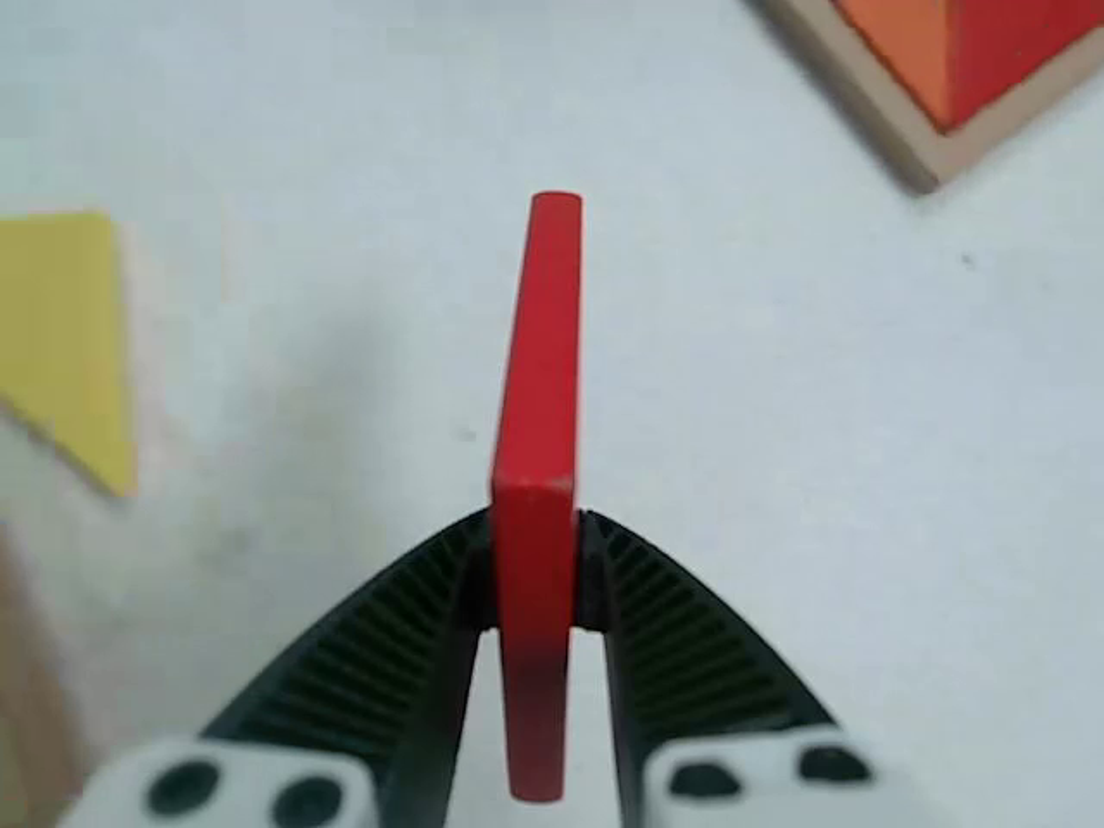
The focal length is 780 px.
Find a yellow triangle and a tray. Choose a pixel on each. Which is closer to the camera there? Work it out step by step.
Yellow triangle: at (71, 338), depth: about 18.1 cm
Tray: at (896, 149), depth: about 20.8 cm
Comparison: 18.1 < 20.8
Closer to the camera: yellow triangle
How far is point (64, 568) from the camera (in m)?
0.18
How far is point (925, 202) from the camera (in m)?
0.21
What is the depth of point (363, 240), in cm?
19.7
